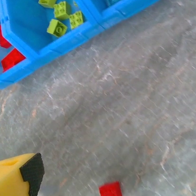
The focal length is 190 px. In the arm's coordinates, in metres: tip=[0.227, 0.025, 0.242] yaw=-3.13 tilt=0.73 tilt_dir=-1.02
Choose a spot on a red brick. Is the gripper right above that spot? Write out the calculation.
Red brick: pixel (111, 192)
Where the gripper would land: (183, 133)
Error right in the image ≈ -0.120 m
Error up in the image ≈ -0.102 m
Image right, in the arm's axes = (cos(yaw), sin(yaw)) = (cos(-3.13), sin(-3.13)) = (-1.000, -0.012)
Image up, in the arm's axes = (-sin(yaw), cos(yaw)) = (0.012, -1.000)
Move = error right * image right + error up * image up = -0.120 * (-1.000, -0.012) + (-0.102) * (0.012, -1.000) = (0.119, 0.103) m
New position = tip + move = (0.227, 0.025) + (0.119, 0.103) = (0.346, 0.128) m
Distance to move = sqrt(0.119^2 + 0.103^2) = 0.157 m
Lined up (within 0.02 m)? 0.157 >= 0.02, so no
